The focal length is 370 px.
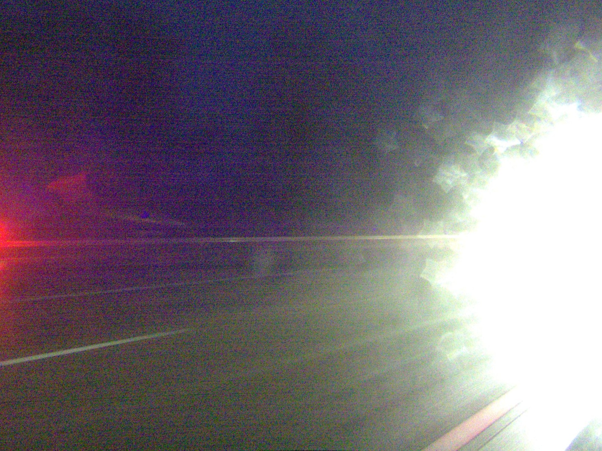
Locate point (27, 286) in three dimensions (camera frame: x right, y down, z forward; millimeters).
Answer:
(-5614, 1219, 7860)

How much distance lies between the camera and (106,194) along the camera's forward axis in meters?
33.4

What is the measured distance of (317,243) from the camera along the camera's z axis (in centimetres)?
3136

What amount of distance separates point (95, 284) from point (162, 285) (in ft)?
4.47

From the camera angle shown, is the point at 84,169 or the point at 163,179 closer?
the point at 84,169

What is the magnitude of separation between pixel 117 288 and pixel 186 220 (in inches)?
1440

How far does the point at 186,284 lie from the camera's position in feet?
28.9

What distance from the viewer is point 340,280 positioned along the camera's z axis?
30.6 feet

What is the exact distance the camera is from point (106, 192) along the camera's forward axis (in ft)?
109

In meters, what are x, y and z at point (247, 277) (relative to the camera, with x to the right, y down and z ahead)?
(-1.45, 1.34, 10.12)

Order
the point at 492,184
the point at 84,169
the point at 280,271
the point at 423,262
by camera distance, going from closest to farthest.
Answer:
1. the point at 280,271
2. the point at 423,262
3. the point at 84,169
4. the point at 492,184

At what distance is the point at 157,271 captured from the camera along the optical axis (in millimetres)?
11068

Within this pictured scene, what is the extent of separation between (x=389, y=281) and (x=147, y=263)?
28.2ft

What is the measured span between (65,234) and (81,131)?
1575cm

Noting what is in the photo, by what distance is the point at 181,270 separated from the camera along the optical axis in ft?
36.2

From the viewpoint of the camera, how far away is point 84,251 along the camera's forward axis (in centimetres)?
2273

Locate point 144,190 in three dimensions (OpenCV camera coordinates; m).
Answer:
(-18.19, -3.92, 44.01)

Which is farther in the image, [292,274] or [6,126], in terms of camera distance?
[6,126]

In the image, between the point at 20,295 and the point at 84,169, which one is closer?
the point at 20,295

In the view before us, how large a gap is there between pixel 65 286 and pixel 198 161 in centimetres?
5296

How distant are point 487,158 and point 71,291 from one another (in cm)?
7593

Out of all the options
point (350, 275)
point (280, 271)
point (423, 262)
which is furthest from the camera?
point (423, 262)

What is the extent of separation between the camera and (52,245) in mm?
21967
